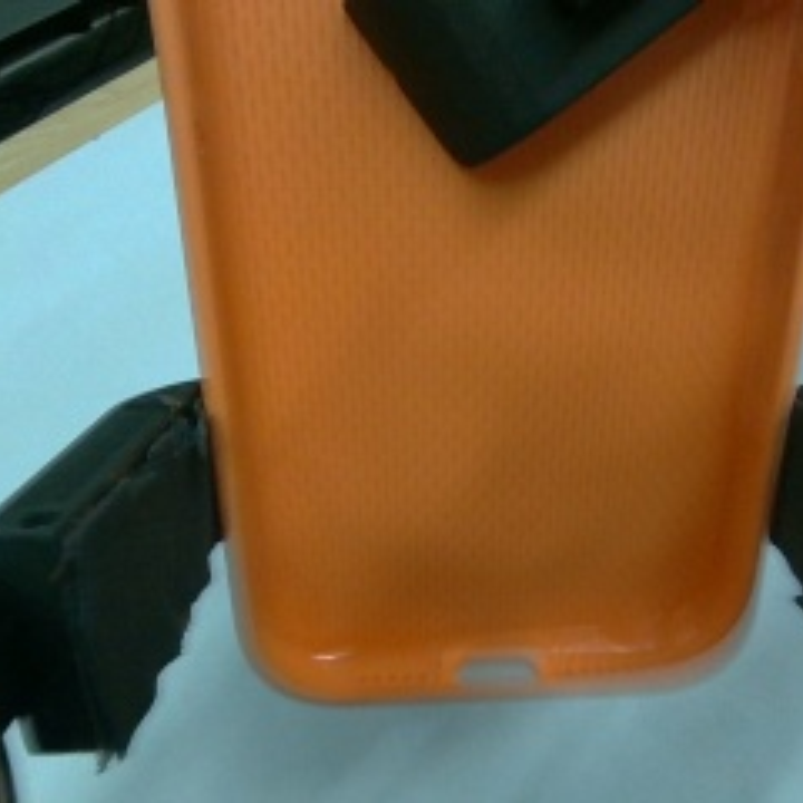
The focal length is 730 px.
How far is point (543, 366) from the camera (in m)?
0.09
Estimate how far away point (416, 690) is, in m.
0.10
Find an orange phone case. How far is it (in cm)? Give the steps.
Pixel: (503, 332)
Edge pixels: (202, 349), (797, 349)
Span in pixels = 797 − 202 = 595 px
Actual span ≈ 7.2 cm
Distance = focal length × actual span ÷ span in pixels = 730 × 7.2 ÷ 595 = 8.8 cm
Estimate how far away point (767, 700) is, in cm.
17.3
